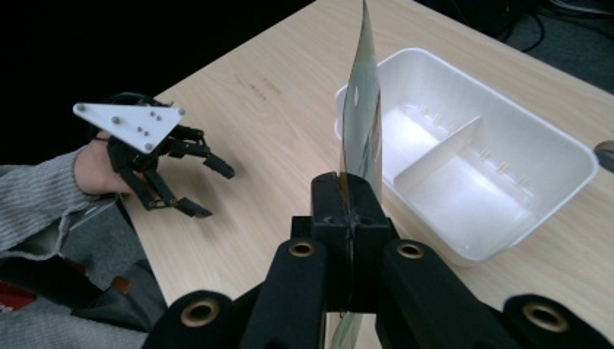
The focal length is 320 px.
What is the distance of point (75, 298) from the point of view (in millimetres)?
541

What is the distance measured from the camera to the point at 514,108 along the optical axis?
318 mm

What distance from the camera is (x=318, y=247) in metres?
0.071

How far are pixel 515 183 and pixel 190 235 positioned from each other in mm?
396

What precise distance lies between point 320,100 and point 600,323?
0.405 m

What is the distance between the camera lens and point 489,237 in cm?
34.2

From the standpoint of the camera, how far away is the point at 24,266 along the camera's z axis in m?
0.467

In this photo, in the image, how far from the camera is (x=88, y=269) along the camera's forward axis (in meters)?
1.126

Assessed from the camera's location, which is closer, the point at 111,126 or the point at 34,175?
the point at 111,126

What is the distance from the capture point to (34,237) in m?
0.412

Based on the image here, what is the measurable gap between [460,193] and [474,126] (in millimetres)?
79

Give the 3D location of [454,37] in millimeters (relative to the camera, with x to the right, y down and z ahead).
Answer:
(239, -223, 512)

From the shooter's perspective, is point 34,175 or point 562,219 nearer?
point 562,219

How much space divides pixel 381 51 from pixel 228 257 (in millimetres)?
399

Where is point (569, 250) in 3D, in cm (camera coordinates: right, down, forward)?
(27.0, 7.8, 32.4)

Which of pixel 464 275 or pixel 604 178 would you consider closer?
pixel 464 275

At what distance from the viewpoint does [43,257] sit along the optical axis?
40.9cm
